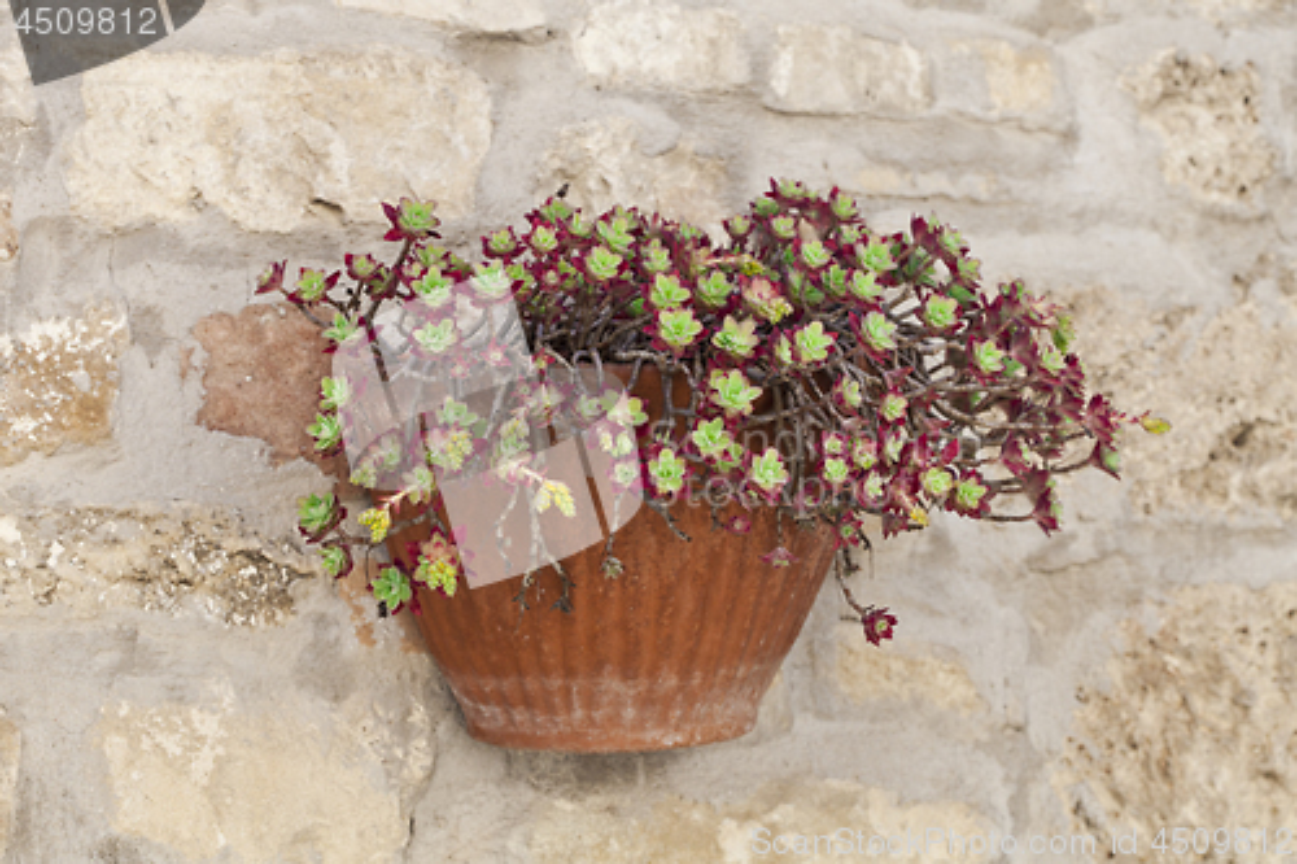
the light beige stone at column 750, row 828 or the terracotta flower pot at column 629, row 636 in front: terracotta flower pot
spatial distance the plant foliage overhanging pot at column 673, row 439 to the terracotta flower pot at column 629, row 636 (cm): 12.0
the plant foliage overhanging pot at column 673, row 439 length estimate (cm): 48.3
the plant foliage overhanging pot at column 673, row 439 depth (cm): 96.2
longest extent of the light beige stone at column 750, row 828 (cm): 29.9
